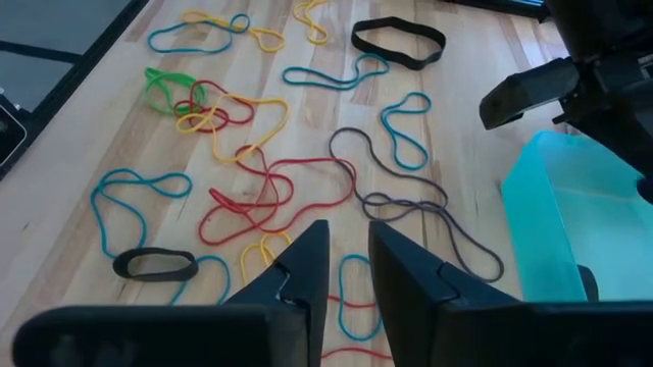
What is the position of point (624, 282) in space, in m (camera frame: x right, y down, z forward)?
(0.267, 0.090, 0.293)

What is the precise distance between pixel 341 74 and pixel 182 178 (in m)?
0.224

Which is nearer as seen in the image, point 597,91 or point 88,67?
point 597,91

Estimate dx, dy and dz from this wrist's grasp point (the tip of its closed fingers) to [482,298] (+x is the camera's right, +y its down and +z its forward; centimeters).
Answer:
(1.8, 0.2, -5.0)

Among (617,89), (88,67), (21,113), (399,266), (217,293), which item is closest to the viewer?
(399,266)

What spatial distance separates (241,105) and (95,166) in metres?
0.148

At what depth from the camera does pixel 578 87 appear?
20.3 centimetres

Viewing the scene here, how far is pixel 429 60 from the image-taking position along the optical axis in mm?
436

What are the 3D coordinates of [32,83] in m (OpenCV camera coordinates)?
(-0.300, -0.101, 0.337)

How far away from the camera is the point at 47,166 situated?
28.7cm

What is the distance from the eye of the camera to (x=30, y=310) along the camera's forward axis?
225 mm

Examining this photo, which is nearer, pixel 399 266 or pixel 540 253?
pixel 399 266

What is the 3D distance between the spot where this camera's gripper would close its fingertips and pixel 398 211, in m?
0.206

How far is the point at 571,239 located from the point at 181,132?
0.390 metres

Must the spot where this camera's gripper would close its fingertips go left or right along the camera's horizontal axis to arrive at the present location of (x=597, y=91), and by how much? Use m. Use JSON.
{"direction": "right", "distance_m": 0.152}

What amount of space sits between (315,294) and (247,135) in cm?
28.8

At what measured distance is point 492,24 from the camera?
52.1 cm

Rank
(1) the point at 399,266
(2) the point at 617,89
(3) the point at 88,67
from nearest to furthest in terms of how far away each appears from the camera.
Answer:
(1) the point at 399,266 < (2) the point at 617,89 < (3) the point at 88,67

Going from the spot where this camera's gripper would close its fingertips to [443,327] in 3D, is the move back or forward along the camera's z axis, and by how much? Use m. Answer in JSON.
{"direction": "back", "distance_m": 0.052}

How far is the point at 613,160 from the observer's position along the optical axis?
0.310 meters

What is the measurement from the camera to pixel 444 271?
7.0 centimetres

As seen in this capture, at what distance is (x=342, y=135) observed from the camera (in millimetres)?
351

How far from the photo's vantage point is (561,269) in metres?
0.231

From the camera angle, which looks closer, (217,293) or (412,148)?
(217,293)

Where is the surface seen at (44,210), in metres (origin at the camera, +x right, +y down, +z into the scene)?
(-0.226, 0.023, 0.265)

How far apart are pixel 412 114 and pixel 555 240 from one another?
0.646 ft
